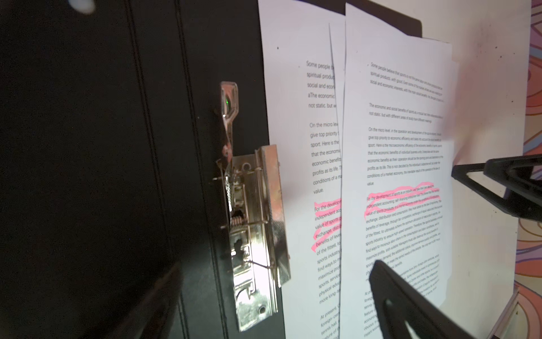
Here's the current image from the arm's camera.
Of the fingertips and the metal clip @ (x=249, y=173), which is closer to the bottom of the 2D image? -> The fingertips are closer to the bottom edge than the metal clip @ (x=249, y=173).
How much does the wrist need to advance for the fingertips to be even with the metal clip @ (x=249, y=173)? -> 0.03 m ahead.
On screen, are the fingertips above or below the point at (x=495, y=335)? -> The fingertips appear above the point at (x=495, y=335) in the photo.
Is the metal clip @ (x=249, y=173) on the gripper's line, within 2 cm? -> No
